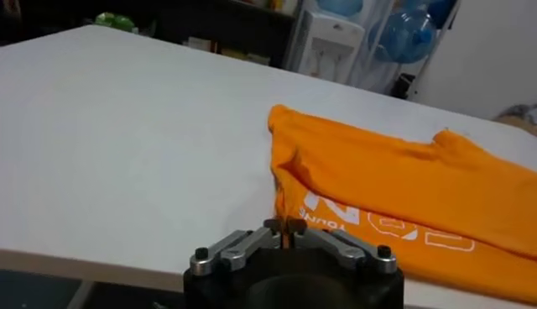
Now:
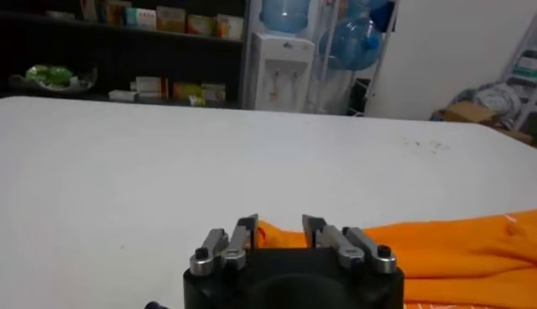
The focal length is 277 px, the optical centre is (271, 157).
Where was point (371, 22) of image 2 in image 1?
[428, 15]
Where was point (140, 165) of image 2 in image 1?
[196, 92]
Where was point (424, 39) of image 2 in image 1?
[483, 44]
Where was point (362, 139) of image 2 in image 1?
[391, 114]
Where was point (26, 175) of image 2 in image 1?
[110, 80]
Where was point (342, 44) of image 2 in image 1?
[393, 35]
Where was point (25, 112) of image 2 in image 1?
[107, 38]
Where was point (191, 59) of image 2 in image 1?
[242, 28]
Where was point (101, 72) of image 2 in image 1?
[158, 28]
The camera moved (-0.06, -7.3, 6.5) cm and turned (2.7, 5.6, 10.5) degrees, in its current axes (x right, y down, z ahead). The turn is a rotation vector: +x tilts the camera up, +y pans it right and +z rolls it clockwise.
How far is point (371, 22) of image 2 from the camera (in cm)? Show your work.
In image 1: (428, 15)
Lens distortion: small
Corrected for the turn = (428, 15) rotated by (-2.7, -5.6, -10.5) degrees = (366, 15)
Disparity in y = 15 - 22 = -7 px, too small to triangulate
Depth by eye ≈ 157.8 cm
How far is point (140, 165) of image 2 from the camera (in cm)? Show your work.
In image 1: (196, 92)
Lens distortion: small
Corrected for the turn = (196, 92) rotated by (-2.7, -5.6, -10.5) degrees = (157, 121)
Disparity in y = 121 - 165 = -44 px
Pixels from centre = 121 - 157 = -36 px
Depth = (focal length × move down - pixels from centre × move ahead) / disparity = (277 × (-7.3) - (-36) × 6.5) / (-44) = (-2022.1 - (-234)) / (-44) = -1788.1 / (-44) = 40.6 cm
